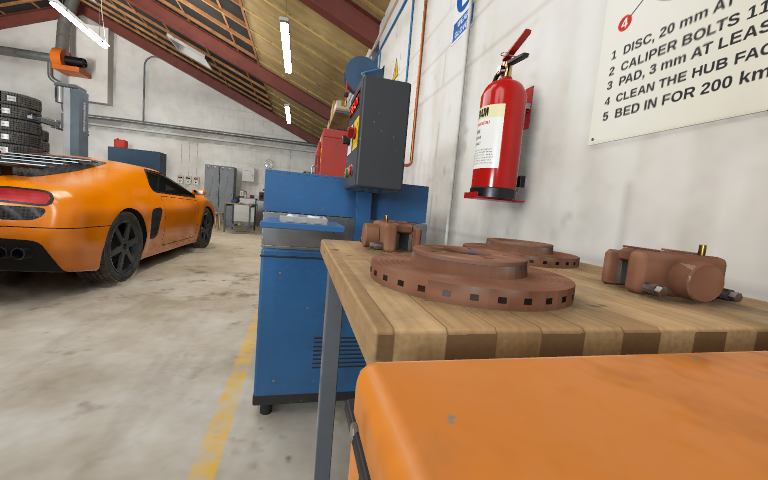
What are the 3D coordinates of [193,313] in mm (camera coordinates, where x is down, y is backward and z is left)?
(546, -2493, 1415)

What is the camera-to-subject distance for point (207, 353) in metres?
1.884

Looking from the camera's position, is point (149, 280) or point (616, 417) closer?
point (616, 417)

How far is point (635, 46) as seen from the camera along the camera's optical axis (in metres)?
0.776

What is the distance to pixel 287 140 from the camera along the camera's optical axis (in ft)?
35.660

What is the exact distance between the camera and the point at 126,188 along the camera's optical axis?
3.284 m

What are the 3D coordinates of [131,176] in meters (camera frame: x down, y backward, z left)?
(-0.669, -3.536, 2.660)

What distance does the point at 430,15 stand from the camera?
214.4 cm

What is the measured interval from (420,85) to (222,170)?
9.619m

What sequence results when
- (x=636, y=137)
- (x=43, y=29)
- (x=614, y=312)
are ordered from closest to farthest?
(x=614, y=312)
(x=636, y=137)
(x=43, y=29)

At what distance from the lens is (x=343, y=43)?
4.477 meters

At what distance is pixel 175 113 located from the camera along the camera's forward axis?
1020.6 centimetres

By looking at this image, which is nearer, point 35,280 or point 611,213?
point 611,213

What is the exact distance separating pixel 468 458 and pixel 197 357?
81.95 inches

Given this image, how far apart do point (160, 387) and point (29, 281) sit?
252.7 cm

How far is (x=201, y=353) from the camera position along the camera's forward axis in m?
1.878

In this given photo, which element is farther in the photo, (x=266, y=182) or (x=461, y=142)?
(x=461, y=142)

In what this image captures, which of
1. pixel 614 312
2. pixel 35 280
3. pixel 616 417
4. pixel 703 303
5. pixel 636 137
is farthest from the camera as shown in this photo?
pixel 35 280

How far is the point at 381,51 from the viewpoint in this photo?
139.46 inches

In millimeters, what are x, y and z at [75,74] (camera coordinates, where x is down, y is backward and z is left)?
(-4471, -9068, 8334)

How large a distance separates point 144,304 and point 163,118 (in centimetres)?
987.6

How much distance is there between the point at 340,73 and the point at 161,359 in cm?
495.4

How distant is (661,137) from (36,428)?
209.8 centimetres
